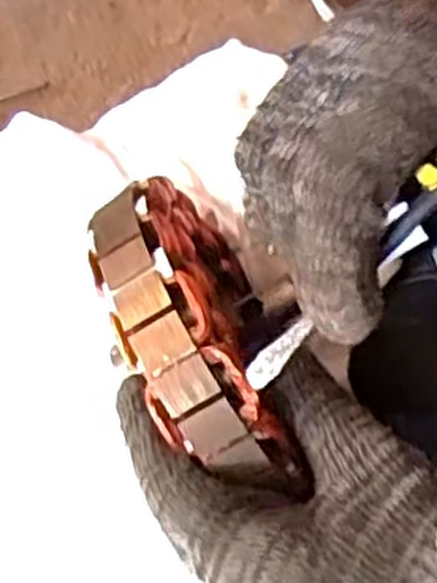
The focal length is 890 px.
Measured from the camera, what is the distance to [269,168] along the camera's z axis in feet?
0.886

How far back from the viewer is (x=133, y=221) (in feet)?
1.069

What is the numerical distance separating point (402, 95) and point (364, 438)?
0.120 metres

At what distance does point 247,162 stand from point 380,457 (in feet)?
0.336

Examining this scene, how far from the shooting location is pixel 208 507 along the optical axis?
299 millimetres

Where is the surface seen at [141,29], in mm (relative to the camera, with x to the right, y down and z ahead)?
(-75, -259, 852)

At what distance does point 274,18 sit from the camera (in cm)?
88.1

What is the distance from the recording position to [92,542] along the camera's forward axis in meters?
0.367

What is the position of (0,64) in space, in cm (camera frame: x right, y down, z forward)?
(-20.8, -21.6, 81.7)

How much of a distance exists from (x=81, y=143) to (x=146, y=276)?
0.148 metres

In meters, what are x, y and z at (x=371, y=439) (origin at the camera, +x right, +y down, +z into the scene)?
(0.048, 0.046, 0.308)

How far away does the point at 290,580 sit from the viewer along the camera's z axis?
0.286m

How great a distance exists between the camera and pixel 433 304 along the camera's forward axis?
35.8cm

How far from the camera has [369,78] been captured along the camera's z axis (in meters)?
0.248

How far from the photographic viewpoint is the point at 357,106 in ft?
0.804
